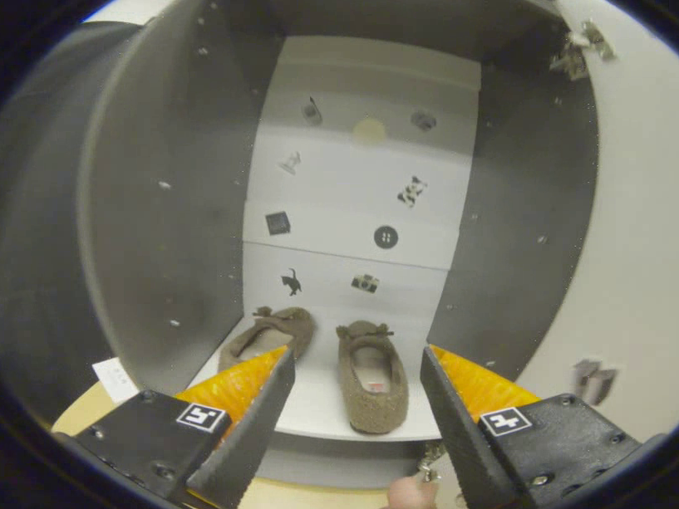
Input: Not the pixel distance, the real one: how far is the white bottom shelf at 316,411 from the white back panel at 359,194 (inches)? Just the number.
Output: 14.1
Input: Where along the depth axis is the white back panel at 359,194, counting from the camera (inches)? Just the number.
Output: 16.3
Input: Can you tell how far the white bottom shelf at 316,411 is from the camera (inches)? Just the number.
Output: 11.1
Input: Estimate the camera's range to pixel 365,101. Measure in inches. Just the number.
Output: 14.8
